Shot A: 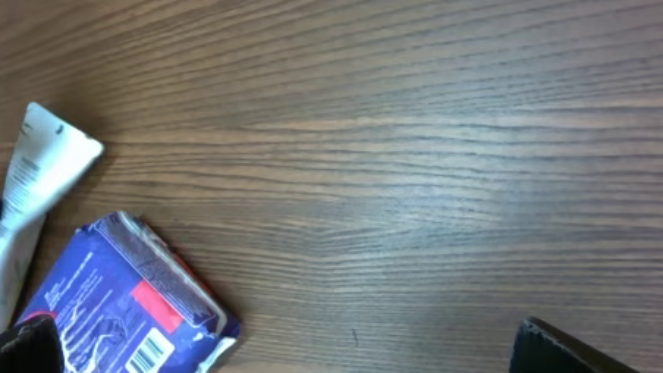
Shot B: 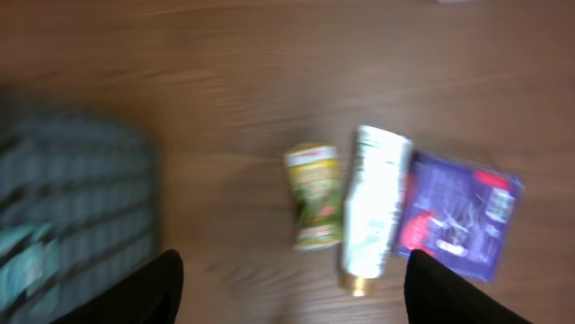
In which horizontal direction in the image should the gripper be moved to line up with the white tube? right
